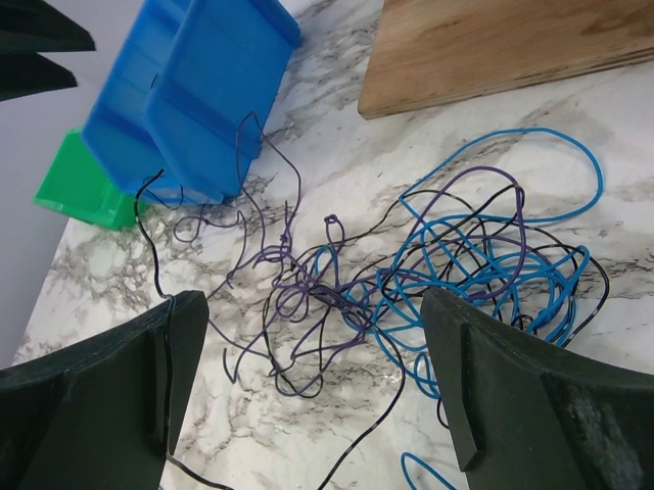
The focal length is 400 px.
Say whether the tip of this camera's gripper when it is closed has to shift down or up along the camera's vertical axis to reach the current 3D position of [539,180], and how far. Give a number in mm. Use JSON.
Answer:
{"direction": "up", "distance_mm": 57}

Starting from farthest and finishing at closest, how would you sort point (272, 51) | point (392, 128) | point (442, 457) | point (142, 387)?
point (272, 51) → point (392, 128) → point (442, 457) → point (142, 387)

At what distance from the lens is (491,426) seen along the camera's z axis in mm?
90

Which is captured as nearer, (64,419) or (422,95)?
(64,419)

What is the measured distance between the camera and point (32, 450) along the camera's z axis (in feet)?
0.207

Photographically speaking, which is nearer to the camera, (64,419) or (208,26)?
(64,419)

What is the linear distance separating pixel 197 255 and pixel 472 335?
343 mm

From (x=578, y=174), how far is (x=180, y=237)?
1.216ft

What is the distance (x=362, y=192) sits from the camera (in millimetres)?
296

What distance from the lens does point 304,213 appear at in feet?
1.072

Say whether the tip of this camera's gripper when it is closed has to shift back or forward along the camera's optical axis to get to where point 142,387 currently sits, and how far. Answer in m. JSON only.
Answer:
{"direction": "back", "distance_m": 0.051}

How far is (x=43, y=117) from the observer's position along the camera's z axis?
719 mm

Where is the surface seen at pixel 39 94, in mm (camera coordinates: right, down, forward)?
(-526, -277, 718)

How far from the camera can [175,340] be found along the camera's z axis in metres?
0.118

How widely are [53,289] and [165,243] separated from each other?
30.3cm

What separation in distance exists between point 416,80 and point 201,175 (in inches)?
7.71

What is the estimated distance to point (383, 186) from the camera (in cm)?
28.6

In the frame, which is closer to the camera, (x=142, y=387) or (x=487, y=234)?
(x=142, y=387)

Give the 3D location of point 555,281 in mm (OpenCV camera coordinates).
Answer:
(111, 17, 195)

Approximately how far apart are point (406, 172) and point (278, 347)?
0.156 metres

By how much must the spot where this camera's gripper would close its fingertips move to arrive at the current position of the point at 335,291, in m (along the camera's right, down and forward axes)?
(0.010, 0.011, 0.126)

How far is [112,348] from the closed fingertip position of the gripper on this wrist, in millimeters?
74

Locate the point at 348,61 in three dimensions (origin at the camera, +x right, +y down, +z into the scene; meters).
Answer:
(0.017, -0.168, 0.362)

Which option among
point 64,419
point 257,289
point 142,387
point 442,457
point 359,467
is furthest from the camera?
point 257,289

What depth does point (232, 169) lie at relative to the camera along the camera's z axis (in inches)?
15.04

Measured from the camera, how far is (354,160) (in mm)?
313

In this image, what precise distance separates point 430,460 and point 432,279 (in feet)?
0.309
